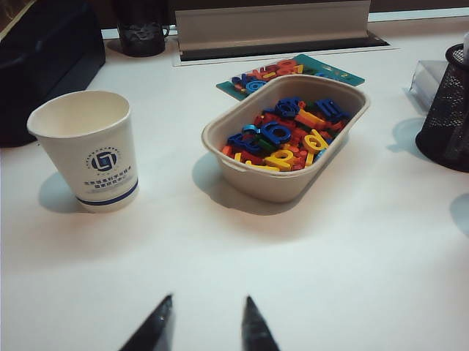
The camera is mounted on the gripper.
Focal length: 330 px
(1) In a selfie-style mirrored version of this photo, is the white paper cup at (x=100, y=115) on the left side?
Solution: No
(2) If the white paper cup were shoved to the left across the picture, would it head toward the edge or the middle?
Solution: The edge
